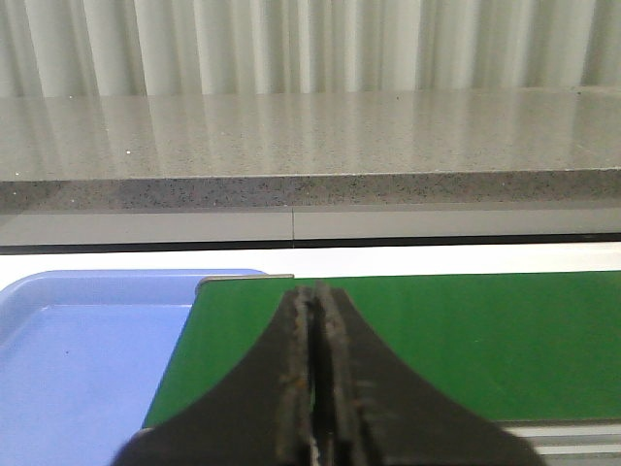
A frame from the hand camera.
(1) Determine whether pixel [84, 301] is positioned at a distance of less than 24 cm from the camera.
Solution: no
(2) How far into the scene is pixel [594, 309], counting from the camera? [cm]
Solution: 33.1 cm
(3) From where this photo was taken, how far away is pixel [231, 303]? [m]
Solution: 0.353 m
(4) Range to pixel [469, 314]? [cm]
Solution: 33.3 cm
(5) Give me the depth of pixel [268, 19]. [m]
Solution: 0.982 m
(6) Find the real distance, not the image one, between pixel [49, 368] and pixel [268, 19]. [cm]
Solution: 79.7 cm
